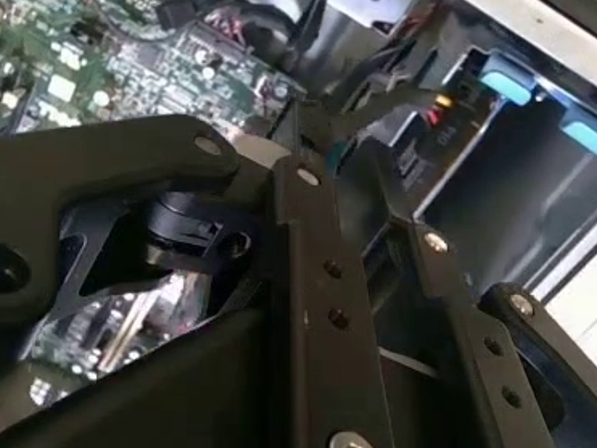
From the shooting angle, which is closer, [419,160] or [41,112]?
[419,160]

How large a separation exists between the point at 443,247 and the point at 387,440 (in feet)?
0.188

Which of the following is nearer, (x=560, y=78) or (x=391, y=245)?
(x=391, y=245)

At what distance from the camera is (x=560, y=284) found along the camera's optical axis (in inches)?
8.69

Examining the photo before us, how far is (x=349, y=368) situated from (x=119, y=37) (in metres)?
0.309

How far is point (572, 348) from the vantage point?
10.7 centimetres

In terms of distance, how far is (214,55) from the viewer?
342mm

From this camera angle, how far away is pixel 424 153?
207 millimetres

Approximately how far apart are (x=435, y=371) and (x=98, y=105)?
315 millimetres

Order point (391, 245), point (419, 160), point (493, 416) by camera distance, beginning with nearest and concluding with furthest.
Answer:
point (493, 416) < point (391, 245) < point (419, 160)

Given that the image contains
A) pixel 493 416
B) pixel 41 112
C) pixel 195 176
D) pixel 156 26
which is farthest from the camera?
pixel 41 112

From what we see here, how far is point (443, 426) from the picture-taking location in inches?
3.32

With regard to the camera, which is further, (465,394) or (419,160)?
(419,160)

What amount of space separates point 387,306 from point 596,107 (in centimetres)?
12.6

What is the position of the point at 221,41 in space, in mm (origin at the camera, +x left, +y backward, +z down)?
(41, -333, -97)

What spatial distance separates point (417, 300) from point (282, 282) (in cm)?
2.9

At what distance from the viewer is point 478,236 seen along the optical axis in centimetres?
28.1

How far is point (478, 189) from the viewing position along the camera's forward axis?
0.297 m

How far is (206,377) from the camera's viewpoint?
0.076 meters

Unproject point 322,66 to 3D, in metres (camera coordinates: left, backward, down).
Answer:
(-0.014, -0.349, -0.087)

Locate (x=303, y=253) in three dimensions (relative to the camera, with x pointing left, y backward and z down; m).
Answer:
(-0.001, -0.092, 0.004)

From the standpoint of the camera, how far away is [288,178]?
111mm

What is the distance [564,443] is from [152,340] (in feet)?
1.235
